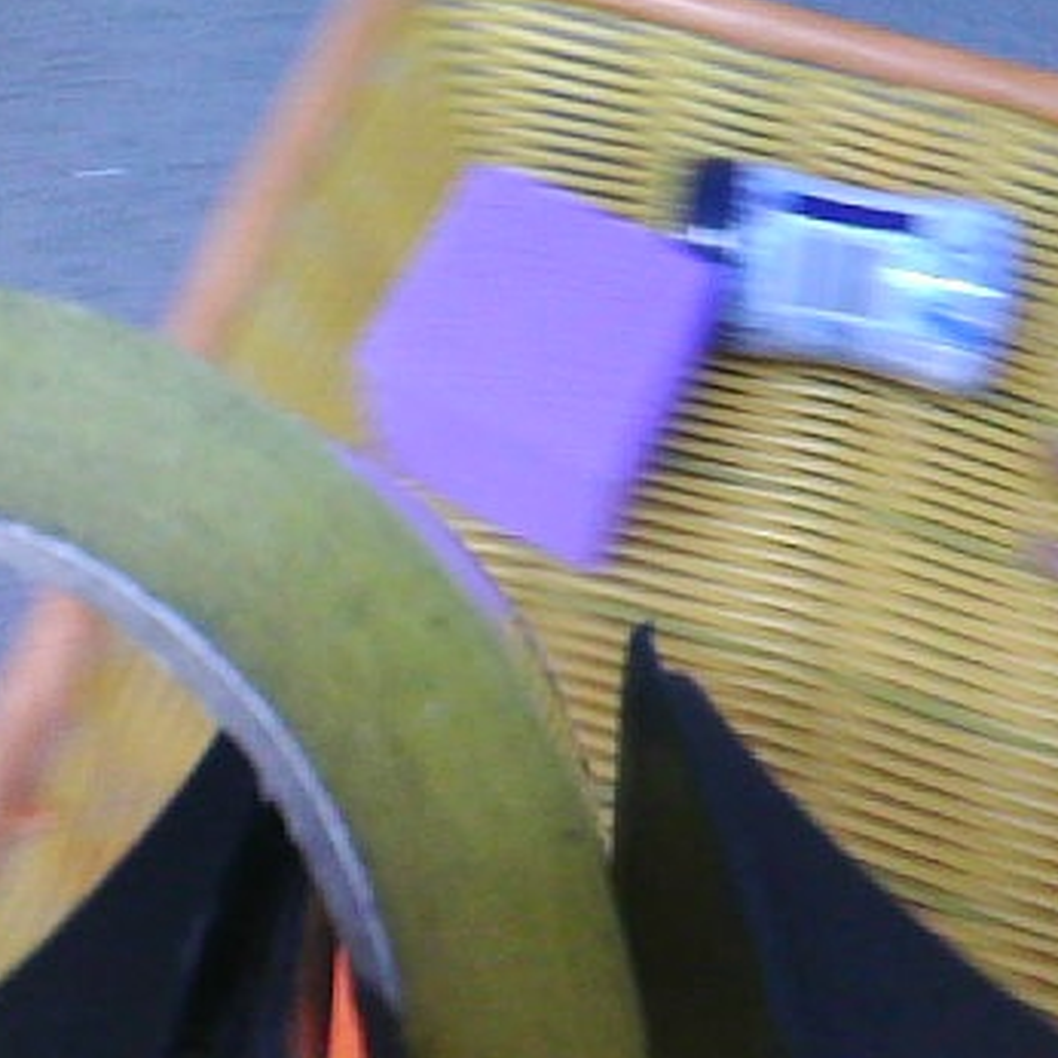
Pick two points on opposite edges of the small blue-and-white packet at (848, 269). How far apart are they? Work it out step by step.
Real span: about 4.4 cm
Opposite edges: (832, 366), (862, 188)
Span in pixels = sqrt((862 - 832)^2 + (366 - 188)^2) = 181 px
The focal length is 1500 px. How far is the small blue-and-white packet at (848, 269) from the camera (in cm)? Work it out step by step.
Distance from the camera = focal length * real span / span in pixels = 1500 * 4.4 / 181 = 36.5 cm
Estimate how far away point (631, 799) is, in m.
0.105
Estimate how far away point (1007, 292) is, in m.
0.361
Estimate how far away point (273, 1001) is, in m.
0.088
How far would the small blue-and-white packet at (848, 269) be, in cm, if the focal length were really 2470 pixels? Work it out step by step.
Distance from the camera = focal length * real span / span in pixels = 2470 * 4.4 / 181 = 60.0 cm
